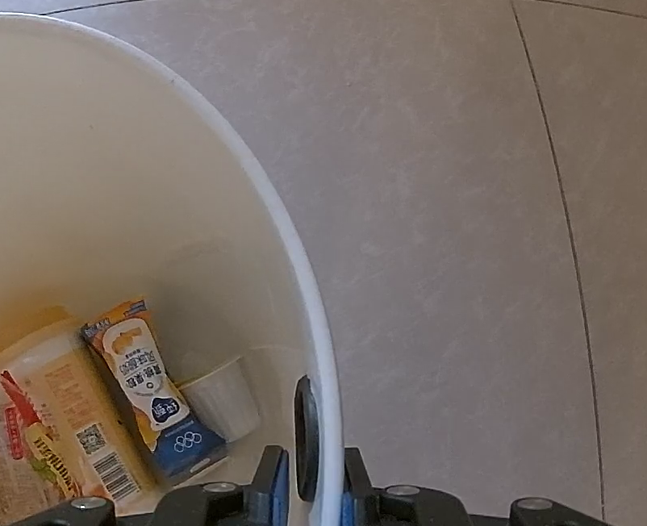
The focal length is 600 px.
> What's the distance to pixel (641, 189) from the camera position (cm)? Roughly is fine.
43 centimetres
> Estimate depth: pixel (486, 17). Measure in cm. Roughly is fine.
46 centimetres
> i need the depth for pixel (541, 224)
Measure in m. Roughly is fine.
0.41 metres
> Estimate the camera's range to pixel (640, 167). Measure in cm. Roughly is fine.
44 centimetres
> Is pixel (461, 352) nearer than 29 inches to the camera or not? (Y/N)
Y
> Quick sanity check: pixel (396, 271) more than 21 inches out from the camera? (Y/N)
N
